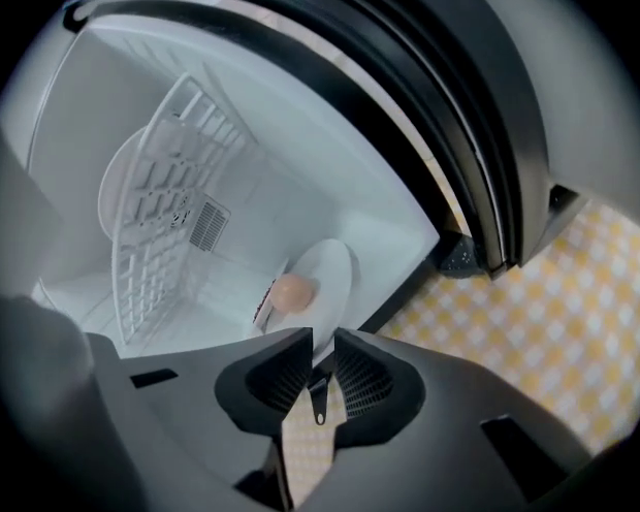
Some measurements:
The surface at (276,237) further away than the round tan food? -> yes
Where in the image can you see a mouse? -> This photo doesn't show any mouse.
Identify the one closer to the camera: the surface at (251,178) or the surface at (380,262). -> the surface at (380,262)
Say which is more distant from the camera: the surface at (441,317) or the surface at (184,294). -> the surface at (184,294)
